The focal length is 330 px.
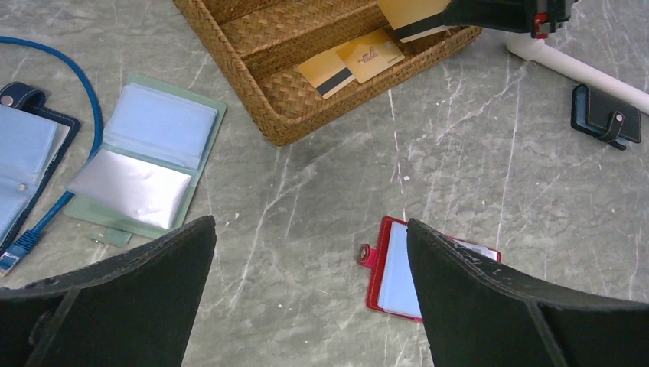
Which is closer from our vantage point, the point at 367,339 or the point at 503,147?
the point at 367,339

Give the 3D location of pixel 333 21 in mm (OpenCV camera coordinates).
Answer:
(11, -181, 364)

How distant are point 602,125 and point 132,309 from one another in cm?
63.3

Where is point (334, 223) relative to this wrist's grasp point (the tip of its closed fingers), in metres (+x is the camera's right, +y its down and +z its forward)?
(0.019, 0.025, 0.220)

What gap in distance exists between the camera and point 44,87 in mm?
329

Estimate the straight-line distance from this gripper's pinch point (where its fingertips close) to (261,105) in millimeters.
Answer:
214

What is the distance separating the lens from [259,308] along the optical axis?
1.076 ft

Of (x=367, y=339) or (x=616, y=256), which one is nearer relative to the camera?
(x=367, y=339)

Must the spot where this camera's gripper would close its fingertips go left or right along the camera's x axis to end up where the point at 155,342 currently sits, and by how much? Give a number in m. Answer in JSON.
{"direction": "left", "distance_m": 0.044}

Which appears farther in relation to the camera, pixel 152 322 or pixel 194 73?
pixel 194 73

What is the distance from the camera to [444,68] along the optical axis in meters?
0.466

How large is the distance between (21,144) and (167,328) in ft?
0.995

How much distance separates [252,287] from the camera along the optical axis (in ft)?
1.087

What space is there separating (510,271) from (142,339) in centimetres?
10.2

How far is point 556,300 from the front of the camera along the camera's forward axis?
0.061 m

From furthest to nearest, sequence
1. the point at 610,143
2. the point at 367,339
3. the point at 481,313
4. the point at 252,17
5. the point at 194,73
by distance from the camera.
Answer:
the point at 610,143 > the point at 252,17 > the point at 194,73 > the point at 367,339 > the point at 481,313

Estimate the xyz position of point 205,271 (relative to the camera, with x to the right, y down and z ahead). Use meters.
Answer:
(-0.050, 0.036, 0.139)

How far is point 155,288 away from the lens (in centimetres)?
9.6

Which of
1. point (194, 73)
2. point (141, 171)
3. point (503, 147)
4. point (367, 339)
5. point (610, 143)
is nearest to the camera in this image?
point (141, 171)

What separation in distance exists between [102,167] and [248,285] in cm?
17.8

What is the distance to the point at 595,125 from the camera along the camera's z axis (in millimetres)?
489

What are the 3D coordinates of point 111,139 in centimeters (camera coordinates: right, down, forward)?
(-20.9, -4.5, 32.2)

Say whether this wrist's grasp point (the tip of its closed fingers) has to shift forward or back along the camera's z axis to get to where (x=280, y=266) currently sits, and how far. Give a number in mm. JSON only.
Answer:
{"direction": "forward", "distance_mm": 194}

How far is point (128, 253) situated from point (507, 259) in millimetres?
435

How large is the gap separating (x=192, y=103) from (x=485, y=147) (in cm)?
37.5

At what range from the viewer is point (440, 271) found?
4.17 inches

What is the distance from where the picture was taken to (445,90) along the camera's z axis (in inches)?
17.94
